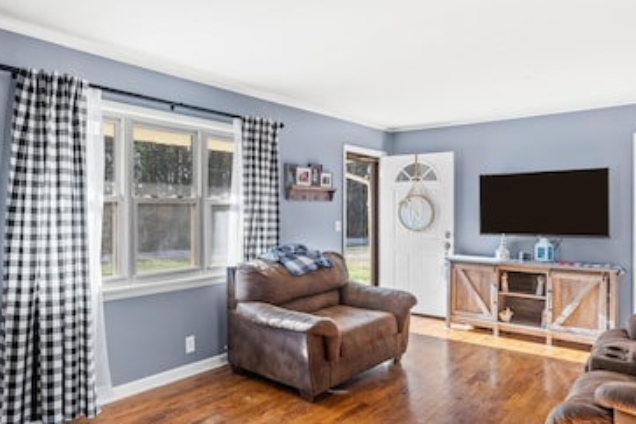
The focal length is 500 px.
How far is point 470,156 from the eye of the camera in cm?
608

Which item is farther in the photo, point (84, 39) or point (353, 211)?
point (353, 211)

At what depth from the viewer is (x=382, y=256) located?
21.4ft

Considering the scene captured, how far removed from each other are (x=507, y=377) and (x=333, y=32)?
116 inches

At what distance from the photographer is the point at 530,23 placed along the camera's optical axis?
303 cm

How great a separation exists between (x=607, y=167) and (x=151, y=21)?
4.61 m

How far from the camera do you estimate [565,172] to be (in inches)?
214

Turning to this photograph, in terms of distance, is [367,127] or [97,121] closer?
[97,121]

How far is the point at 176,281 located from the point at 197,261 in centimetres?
33

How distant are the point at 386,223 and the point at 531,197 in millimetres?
1693

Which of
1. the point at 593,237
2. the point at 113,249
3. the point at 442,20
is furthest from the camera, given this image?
the point at 593,237

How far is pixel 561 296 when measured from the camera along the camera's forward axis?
5.13 metres

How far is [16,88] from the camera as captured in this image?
2.75m

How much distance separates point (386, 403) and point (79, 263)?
2.25 m

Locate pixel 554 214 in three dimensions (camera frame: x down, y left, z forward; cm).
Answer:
(3, -242, 545)

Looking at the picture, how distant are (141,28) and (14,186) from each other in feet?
3.89

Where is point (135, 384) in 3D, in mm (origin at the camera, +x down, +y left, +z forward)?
(1239, 1318, 3445)

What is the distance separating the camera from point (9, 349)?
266 centimetres

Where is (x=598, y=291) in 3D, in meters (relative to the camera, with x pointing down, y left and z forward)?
(0.75, -2.61, 4.99)

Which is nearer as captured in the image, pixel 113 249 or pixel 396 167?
pixel 113 249

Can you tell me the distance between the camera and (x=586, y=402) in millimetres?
2340

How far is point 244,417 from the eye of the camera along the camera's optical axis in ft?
10.3

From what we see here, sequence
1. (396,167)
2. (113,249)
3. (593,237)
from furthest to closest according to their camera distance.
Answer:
(396,167), (593,237), (113,249)
